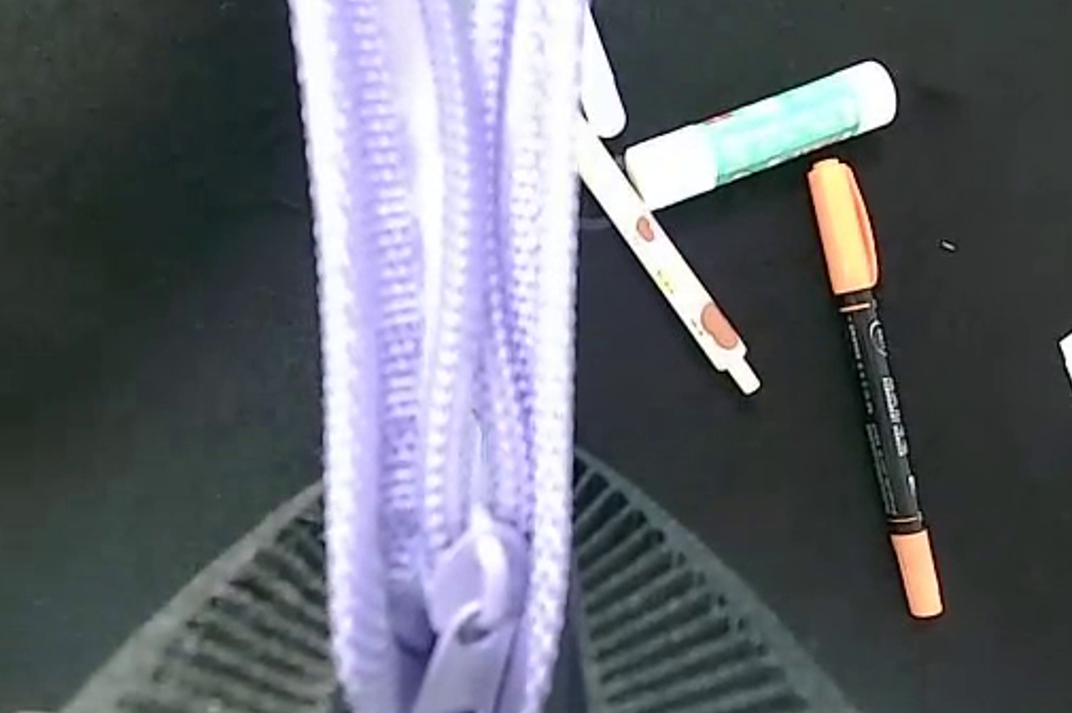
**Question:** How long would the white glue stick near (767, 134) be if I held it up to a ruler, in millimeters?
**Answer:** 82

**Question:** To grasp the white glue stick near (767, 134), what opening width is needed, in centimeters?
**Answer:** 1.9

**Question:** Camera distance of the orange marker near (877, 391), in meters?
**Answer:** 0.289

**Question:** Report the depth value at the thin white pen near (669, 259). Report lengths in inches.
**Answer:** 11.2

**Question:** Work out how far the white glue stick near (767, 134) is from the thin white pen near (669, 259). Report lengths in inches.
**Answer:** 1.8

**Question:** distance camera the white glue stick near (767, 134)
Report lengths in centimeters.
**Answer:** 27.9

